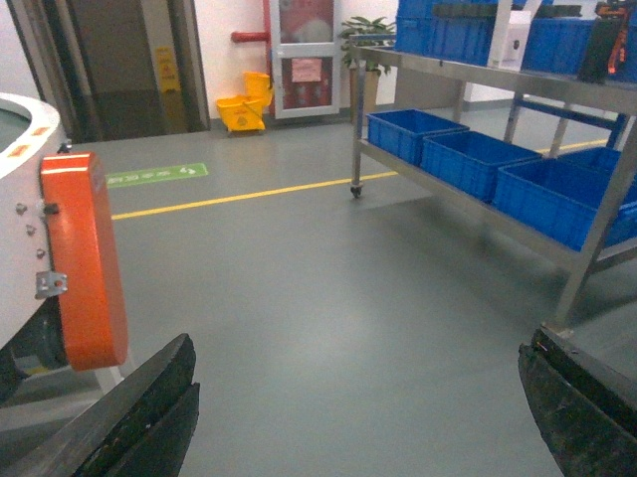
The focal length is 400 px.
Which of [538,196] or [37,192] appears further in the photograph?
[538,196]

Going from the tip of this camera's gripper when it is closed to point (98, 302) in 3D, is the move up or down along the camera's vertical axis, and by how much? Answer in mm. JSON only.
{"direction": "down", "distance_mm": 85}

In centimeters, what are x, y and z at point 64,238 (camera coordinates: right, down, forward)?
(-51.1, -1.8, 77.0)

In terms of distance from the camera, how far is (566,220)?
134.4 centimetres

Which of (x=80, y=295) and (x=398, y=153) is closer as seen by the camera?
(x=80, y=295)

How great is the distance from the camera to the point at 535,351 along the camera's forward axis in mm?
98

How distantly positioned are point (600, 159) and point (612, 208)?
81.3cm

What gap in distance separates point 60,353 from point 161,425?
2.861 feet

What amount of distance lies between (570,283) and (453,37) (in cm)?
114.8

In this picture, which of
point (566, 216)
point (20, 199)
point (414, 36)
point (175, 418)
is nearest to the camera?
point (175, 418)

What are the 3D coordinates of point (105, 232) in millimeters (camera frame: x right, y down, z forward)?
(-471, -34, 841)

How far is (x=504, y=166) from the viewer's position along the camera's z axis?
1655mm

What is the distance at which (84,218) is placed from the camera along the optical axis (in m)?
0.780

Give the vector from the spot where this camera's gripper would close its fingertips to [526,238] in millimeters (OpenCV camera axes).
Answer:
(707, -60, 1361)

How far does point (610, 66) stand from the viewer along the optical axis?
1175mm

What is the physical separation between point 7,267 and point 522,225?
4.913 feet

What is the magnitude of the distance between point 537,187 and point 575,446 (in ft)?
4.953

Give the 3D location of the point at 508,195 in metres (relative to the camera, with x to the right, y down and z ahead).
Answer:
(0.685, -0.204, 1.540)

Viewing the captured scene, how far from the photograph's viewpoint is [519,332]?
1.549 meters

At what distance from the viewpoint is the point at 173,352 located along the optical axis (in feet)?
0.290

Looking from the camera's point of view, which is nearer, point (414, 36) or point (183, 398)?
point (183, 398)

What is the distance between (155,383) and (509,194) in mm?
1640

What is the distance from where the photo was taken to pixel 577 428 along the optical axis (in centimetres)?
8.3

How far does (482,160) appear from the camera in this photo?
2007mm

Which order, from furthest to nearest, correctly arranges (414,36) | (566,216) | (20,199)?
(414,36) → (566,216) → (20,199)

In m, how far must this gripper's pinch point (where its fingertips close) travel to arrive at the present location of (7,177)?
0.801

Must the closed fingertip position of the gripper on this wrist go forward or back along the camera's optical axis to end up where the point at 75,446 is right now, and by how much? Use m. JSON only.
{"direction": "back", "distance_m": 0.035}
